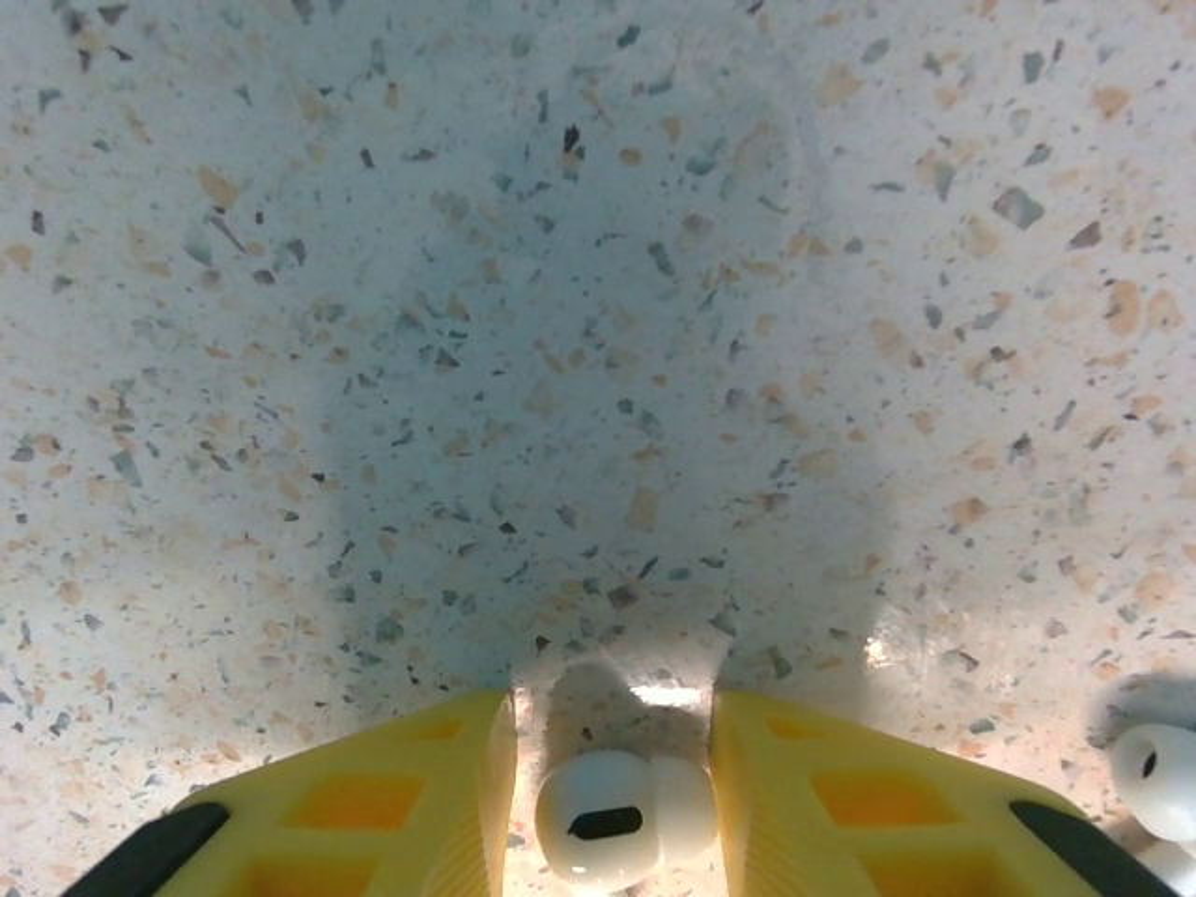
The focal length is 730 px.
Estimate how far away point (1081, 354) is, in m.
0.076
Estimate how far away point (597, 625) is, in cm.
8.8
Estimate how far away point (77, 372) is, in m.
0.081
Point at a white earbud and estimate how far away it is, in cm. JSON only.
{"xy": [621, 813], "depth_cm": 8.2}
